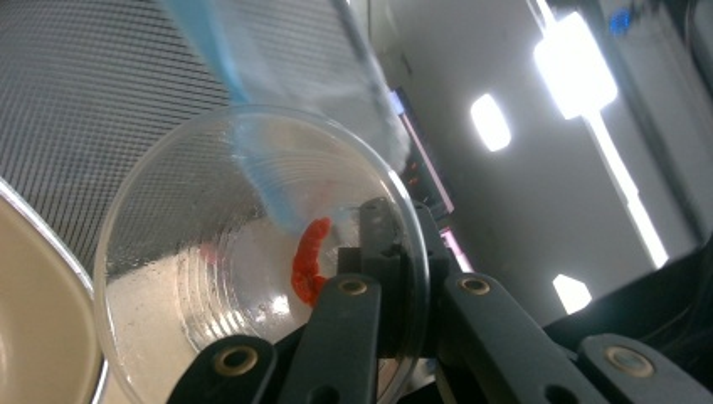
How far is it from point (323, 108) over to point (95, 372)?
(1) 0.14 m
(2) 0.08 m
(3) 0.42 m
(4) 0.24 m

(1) 0.14 m

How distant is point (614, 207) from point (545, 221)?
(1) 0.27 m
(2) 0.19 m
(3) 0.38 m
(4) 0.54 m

(3) 0.38 m

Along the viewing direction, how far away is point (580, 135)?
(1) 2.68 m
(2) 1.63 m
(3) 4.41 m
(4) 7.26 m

(2) 1.63 m

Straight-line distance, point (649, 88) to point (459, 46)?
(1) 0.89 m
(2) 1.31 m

(1) 0.89 m

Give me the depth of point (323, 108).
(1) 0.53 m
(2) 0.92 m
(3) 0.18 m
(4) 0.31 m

(3) 0.18 m

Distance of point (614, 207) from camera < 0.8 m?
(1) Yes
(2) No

(2) No

